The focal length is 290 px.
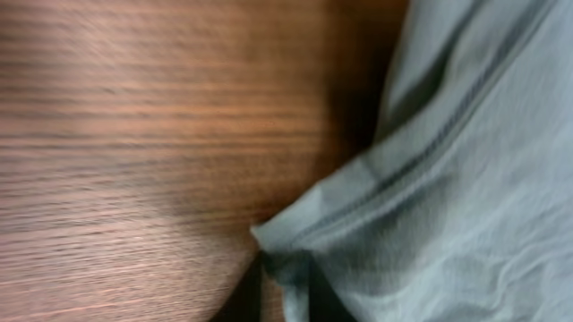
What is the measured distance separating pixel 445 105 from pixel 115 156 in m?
0.102

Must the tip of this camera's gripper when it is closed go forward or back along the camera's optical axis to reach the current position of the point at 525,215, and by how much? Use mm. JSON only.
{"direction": "forward", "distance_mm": 25}

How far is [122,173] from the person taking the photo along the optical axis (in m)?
0.086

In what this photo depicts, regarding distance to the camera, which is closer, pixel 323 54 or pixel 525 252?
pixel 323 54

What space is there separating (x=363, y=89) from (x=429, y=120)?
0.025 m

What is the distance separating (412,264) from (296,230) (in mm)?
49

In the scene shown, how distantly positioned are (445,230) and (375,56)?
71mm

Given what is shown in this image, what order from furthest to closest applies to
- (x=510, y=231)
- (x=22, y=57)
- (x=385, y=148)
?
(x=510, y=231) > (x=385, y=148) > (x=22, y=57)

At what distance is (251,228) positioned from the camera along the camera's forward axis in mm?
99

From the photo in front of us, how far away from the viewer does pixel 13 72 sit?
0.072 m

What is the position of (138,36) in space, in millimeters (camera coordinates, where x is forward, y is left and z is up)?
(73, 38, 32)

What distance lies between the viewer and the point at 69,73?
7.4cm

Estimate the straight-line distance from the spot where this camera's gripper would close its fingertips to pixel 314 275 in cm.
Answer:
2.1

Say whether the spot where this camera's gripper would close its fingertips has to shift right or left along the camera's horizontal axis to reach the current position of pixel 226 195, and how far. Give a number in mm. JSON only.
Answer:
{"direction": "left", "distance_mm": 19}

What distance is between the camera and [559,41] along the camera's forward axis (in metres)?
0.092

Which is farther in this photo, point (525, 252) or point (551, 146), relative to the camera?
point (525, 252)

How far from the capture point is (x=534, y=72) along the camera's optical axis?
0.312 ft

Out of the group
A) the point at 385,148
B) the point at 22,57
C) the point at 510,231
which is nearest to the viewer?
the point at 22,57

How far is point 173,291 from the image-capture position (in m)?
0.104

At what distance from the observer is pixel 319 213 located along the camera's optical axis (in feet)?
0.328

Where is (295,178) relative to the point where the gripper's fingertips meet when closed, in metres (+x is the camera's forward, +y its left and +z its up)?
(-0.001, -0.003, 0.028)

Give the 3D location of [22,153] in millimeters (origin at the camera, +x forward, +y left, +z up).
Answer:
(79, 73, 2)

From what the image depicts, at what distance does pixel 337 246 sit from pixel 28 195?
9.9 cm

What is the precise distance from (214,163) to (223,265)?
39 mm

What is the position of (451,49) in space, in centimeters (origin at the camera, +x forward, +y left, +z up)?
(8.7, -5.0, 3.4)

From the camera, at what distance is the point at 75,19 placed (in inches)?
2.75
